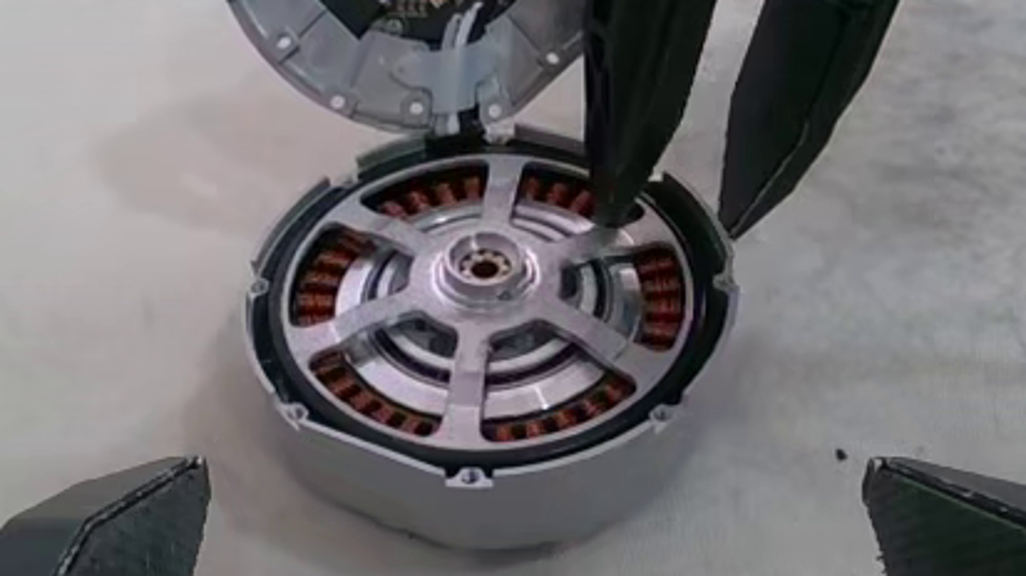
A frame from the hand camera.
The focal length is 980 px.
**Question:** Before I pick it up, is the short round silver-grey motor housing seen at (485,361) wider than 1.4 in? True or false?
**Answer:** True.

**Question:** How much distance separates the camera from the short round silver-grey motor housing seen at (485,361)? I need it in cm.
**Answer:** Approximately 17.6 cm.

